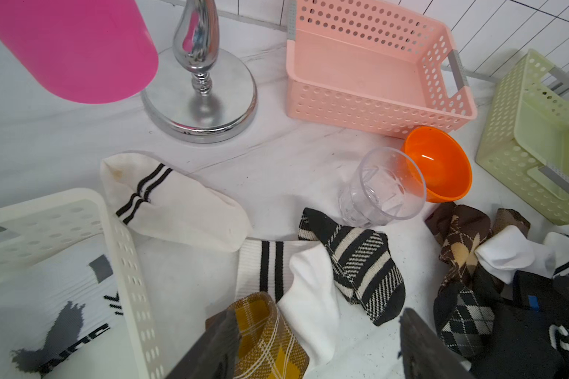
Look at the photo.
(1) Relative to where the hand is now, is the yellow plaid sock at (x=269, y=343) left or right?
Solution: Left
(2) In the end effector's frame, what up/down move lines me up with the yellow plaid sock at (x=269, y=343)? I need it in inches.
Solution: Down: 4.5 inches
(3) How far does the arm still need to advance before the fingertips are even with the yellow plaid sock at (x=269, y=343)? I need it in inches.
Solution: 2.4 inches
